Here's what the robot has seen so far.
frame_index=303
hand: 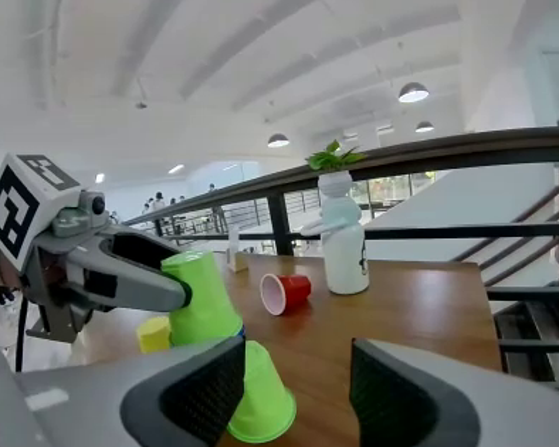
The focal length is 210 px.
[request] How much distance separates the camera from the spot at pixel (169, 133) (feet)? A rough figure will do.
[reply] 14
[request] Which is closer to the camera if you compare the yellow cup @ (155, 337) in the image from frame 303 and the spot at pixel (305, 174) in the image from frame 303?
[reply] yellow cup @ (155, 337) in the image from frame 303
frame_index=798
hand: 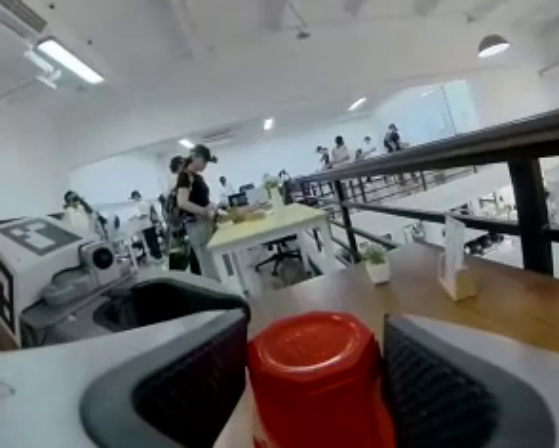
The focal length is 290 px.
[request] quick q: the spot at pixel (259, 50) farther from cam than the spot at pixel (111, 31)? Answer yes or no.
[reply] Yes
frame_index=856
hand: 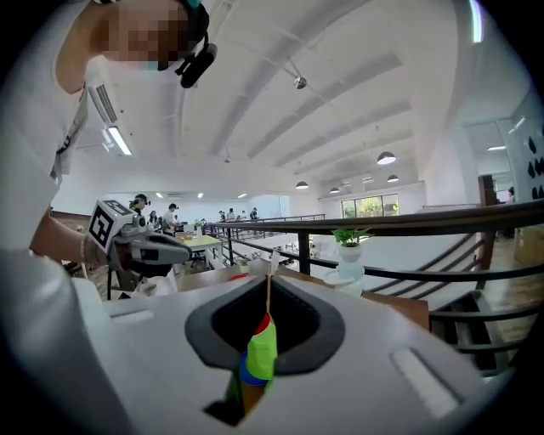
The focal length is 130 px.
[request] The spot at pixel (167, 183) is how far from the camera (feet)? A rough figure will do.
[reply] 12
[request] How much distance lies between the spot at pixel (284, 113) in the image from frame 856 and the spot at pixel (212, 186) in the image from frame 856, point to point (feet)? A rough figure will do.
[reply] 11
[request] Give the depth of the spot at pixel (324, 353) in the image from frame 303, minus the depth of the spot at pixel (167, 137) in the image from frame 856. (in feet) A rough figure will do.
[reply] -8
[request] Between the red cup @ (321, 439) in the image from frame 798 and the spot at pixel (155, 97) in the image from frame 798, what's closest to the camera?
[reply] red cup @ (321, 439) in the image from frame 798
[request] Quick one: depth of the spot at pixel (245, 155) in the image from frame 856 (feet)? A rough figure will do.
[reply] 16
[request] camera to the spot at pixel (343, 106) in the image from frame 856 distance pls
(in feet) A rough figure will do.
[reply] 8
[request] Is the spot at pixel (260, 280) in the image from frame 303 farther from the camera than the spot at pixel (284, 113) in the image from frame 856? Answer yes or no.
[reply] No
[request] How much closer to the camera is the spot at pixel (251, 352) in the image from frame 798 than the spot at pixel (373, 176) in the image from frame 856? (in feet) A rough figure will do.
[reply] 15
